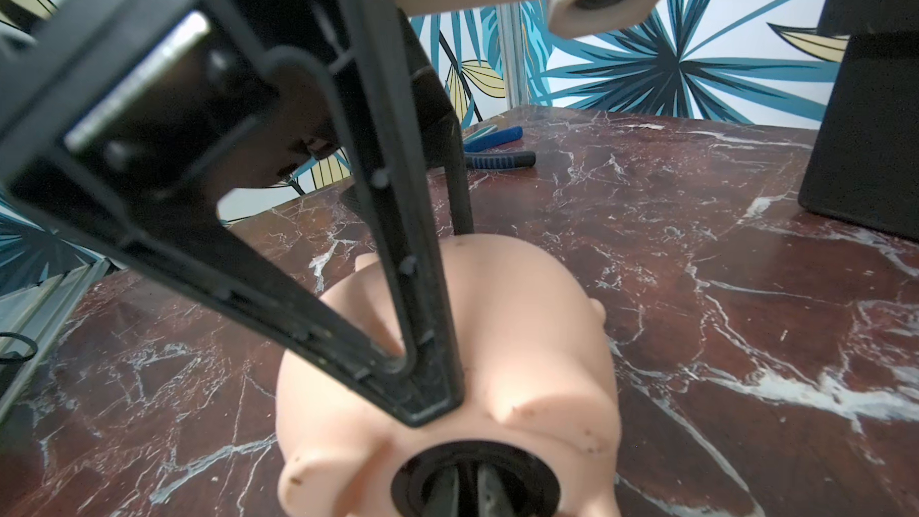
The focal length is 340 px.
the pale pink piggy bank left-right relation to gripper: right
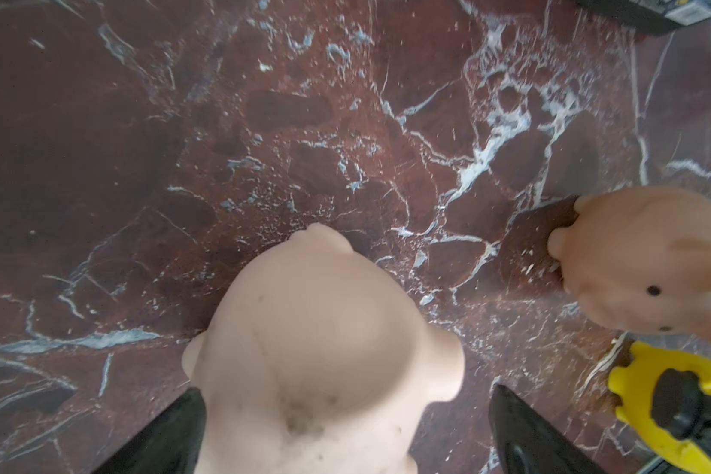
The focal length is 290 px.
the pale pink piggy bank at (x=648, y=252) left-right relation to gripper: right
